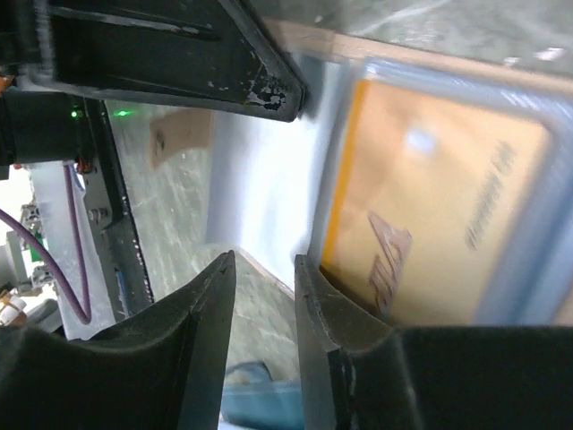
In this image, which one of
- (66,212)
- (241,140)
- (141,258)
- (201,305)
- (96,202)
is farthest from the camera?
(66,212)

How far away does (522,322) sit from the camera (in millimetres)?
103

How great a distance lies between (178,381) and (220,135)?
0.149 meters

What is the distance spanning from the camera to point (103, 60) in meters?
0.128

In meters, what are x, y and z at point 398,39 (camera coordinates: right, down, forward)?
(0.033, -0.052, 0.115)

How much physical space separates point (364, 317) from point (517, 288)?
47 millimetres

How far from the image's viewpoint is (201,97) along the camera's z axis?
0.133 m

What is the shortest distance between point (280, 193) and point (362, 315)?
0.091 meters

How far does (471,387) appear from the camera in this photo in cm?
3.0

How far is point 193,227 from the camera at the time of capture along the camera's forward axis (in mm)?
240

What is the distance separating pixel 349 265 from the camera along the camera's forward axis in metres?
0.146

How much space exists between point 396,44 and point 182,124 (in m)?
0.146

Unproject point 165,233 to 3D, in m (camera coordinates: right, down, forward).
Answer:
(-0.087, 0.013, 0.278)

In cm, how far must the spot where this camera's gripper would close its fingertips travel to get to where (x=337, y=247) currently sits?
2.9

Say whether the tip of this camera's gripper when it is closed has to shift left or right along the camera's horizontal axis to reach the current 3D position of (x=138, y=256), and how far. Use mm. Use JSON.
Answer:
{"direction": "left", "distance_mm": 118}

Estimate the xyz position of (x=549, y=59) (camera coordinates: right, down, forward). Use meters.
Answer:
(0.060, -0.035, 0.088)

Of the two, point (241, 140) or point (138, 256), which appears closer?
point (241, 140)

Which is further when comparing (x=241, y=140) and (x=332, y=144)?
(x=241, y=140)

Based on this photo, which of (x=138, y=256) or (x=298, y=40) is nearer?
(x=298, y=40)

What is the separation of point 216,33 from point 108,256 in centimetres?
32.2

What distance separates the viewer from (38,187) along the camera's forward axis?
2.200 feet

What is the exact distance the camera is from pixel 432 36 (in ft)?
0.352

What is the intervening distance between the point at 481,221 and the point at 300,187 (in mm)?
72

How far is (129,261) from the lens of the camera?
0.349 metres

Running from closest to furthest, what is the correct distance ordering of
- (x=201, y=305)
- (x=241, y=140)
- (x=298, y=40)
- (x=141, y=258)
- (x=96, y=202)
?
(x=201, y=305) < (x=298, y=40) < (x=241, y=140) < (x=141, y=258) < (x=96, y=202)

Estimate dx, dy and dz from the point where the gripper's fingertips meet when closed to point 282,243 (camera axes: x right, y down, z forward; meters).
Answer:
(0.007, -0.005, 0.025)

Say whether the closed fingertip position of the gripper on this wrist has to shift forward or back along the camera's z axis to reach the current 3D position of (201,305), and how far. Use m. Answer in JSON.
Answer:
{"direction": "back", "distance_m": 0.058}
